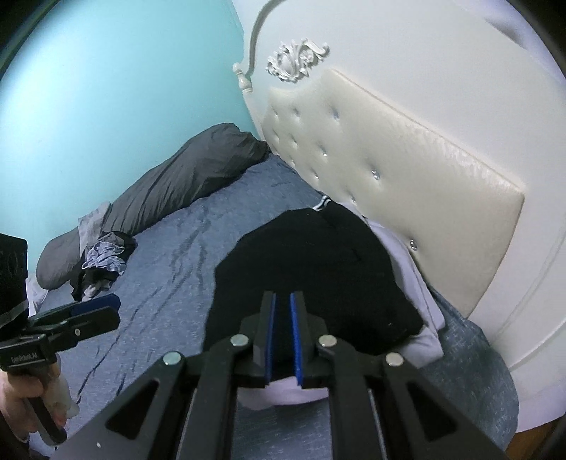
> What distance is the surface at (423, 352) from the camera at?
14.9 cm
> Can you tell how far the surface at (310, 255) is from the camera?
23.4 cm
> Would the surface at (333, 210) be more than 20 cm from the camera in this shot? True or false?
True
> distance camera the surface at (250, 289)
24.1 cm
